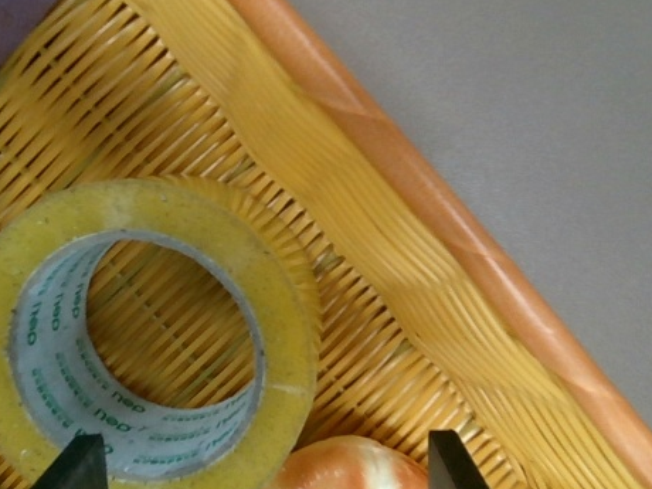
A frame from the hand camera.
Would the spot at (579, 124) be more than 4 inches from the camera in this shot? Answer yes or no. yes
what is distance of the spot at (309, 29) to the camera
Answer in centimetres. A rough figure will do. 13 centimetres
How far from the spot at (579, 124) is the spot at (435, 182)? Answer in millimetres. 96 millimetres
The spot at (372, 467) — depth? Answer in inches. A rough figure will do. 7 inches
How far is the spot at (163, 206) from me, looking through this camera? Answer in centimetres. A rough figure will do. 16 centimetres
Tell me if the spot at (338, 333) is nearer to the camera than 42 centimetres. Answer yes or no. yes
